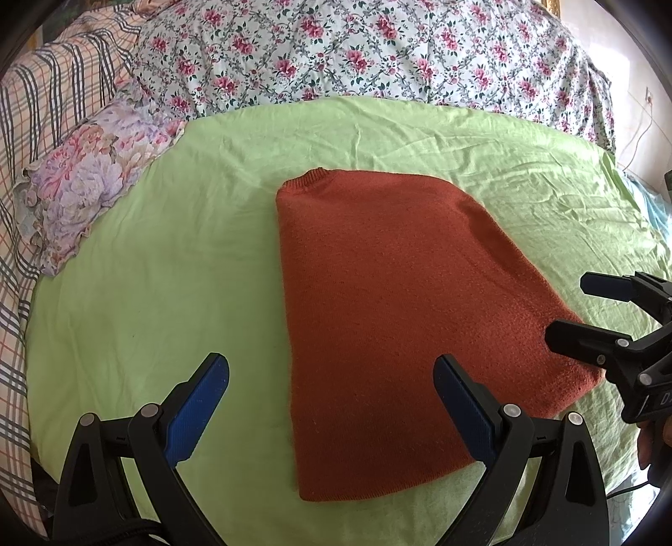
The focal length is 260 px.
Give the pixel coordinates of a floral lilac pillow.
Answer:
(88,181)

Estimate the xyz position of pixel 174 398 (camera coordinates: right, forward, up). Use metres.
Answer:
(-0.051, 0.068, -0.038)

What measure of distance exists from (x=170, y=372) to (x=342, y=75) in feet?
1.886

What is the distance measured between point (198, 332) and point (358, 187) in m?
0.225

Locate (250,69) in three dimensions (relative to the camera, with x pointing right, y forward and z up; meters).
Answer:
(-0.166, 0.385, 0.444)

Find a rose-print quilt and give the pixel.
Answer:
(357, 51)

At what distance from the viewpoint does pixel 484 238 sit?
221 mm

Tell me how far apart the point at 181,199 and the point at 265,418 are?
13.45 inches

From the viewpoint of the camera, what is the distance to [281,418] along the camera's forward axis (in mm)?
165

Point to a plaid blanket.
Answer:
(25,139)

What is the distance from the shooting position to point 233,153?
1.284 ft

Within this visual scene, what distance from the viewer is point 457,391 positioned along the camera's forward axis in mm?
79

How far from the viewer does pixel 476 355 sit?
0.495 feet

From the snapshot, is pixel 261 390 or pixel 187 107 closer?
pixel 261 390

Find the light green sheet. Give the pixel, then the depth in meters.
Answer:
(168, 261), 0.267 meters

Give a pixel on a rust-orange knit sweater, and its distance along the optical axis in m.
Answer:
(387, 319), 0.171 m

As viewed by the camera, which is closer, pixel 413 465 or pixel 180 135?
pixel 413 465

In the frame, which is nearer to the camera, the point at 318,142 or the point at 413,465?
the point at 413,465

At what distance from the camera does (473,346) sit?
155 mm

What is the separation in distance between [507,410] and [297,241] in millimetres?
193

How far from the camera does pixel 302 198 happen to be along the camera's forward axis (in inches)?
11.04

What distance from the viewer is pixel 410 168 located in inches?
14.12
